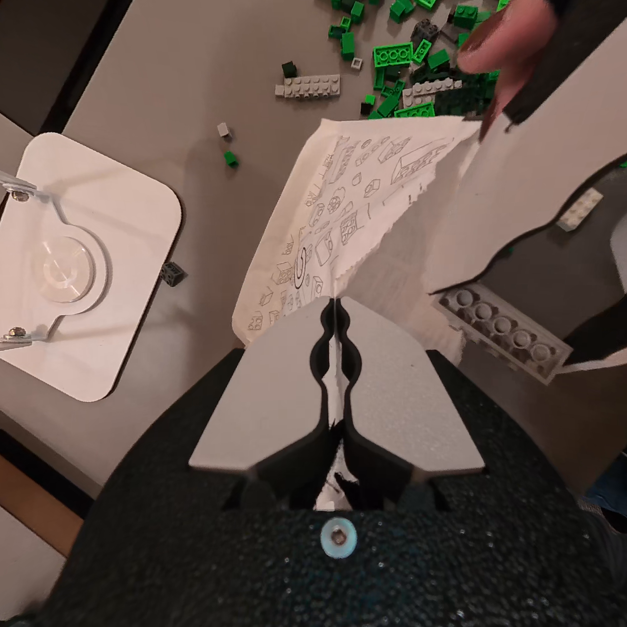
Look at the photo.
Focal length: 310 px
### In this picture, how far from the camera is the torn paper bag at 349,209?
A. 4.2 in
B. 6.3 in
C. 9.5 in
B. 6.3 in

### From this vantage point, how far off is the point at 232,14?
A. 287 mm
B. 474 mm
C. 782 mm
A. 287 mm

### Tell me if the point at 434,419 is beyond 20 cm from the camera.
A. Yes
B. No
B. No

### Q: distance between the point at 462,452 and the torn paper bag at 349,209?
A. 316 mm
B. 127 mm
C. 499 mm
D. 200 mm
B. 127 mm

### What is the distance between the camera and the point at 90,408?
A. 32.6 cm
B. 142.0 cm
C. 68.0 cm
A. 32.6 cm

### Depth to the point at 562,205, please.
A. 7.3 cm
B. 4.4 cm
A. 7.3 cm

